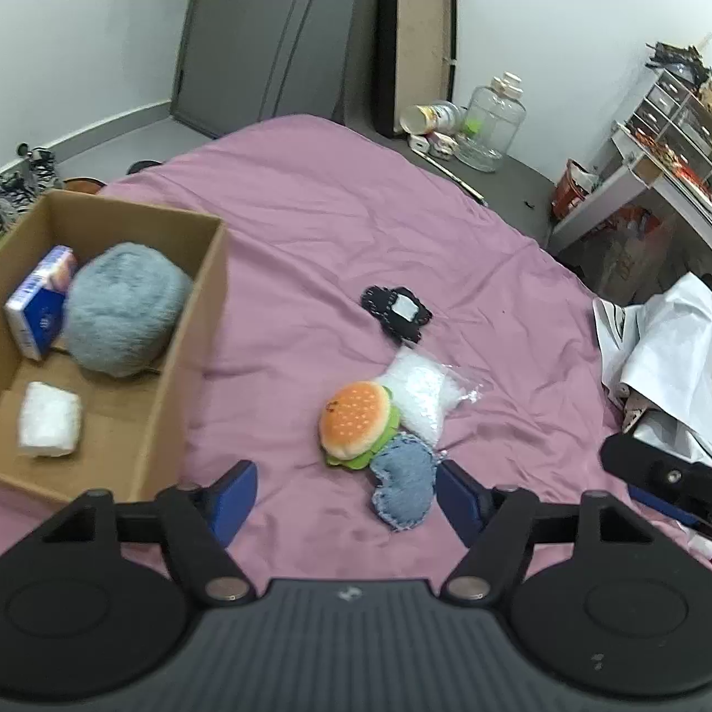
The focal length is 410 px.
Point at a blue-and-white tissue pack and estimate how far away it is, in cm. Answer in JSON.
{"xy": [34, 309], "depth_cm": 22.1}
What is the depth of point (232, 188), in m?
0.418
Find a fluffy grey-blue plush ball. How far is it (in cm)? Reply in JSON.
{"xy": [123, 306], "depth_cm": 22.3}
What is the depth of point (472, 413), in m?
0.330
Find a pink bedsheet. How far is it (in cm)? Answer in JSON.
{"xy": [326, 213], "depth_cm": 44.0}
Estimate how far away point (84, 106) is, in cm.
94.8
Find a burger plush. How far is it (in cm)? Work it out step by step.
Pixel: (360, 419)
Opposite edges: (326, 457), (386, 389)
Size in pixels = sqrt((386 - 326)**2 + (457 - 389)**2) = 91 px
Real size ~ 6.2 cm
Depth = focal length * real size / size in pixels = 410 * 6.2 / 91 = 27.9 cm
